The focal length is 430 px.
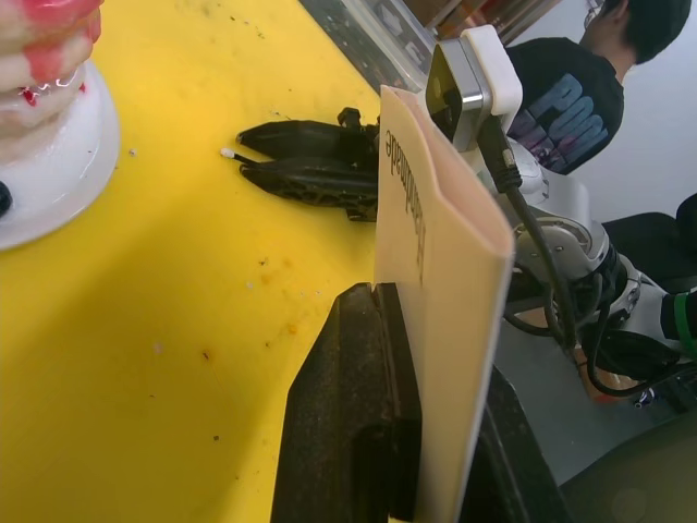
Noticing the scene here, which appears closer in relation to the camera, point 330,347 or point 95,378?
point 330,347

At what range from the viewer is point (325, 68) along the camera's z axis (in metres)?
0.361

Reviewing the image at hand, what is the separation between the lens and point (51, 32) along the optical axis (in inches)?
4.04

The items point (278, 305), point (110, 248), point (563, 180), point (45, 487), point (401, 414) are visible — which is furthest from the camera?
point (563, 180)

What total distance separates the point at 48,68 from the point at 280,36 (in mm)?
248

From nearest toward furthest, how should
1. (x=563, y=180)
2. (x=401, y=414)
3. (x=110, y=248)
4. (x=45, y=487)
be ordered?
(x=401, y=414)
(x=45, y=487)
(x=110, y=248)
(x=563, y=180)

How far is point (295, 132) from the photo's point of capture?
0.231 m

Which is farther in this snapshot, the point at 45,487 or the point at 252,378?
the point at 252,378

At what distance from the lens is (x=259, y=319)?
184mm

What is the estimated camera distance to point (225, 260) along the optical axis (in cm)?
18.6

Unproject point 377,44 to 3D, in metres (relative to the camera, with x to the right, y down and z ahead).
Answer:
(0.026, -0.201, 0.394)

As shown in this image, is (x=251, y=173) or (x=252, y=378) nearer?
(x=252, y=378)

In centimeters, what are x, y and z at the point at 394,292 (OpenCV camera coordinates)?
(0.8, 0.6, 7.8)

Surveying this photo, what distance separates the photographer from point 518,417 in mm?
60

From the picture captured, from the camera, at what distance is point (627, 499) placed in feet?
0.721

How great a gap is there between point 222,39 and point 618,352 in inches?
13.51

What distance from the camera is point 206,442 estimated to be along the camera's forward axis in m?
0.143

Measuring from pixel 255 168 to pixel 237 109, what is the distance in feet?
0.167

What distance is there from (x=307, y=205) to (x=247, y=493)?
0.150m

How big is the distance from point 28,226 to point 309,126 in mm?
147

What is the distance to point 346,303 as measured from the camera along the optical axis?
78 millimetres

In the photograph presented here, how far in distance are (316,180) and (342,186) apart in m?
0.015

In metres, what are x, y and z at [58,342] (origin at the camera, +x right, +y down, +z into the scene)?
(-0.087, 0.024, 0.127)
